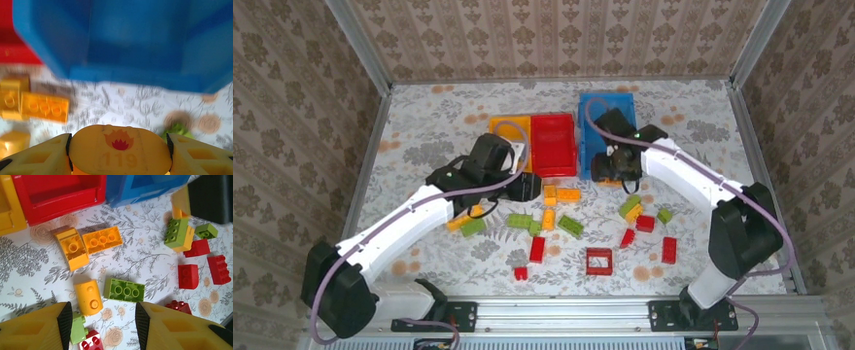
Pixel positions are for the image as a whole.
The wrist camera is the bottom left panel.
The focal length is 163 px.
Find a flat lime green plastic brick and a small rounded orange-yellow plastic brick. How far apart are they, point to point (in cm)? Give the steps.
Flat lime green plastic brick: at (124, 289), depth ≈ 25.7 cm
Small rounded orange-yellow plastic brick: at (88, 296), depth ≈ 22.5 cm
Difference in the image plane ≈ 5.6 cm
Depth difference = 25.7 − 22.5 = 3.2 cm
Straight-line distance = √(difference in the image plane² + depth difference²) = √(5.6² + 3.2²) = 6.4 cm
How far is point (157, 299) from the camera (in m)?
0.304
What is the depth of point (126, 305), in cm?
27.8
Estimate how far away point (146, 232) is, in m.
0.319
